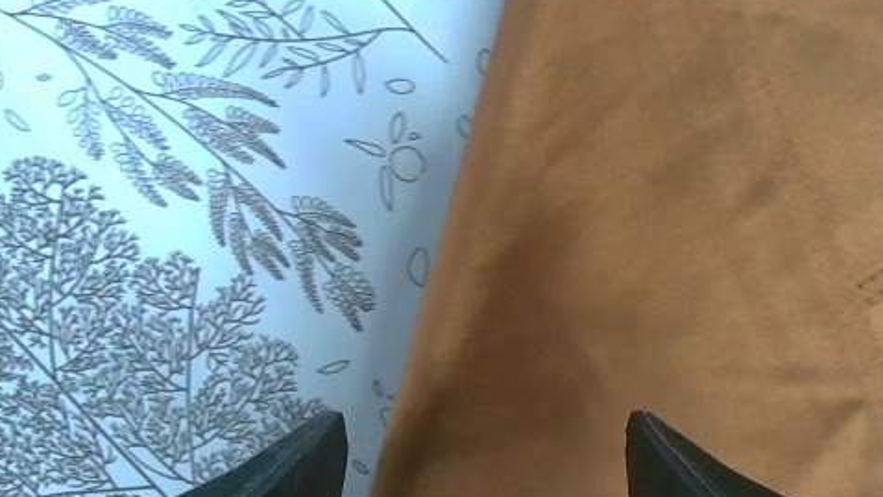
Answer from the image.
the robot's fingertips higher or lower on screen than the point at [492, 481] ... higher
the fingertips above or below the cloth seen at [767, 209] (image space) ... below
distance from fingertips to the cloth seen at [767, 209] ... 83 millimetres
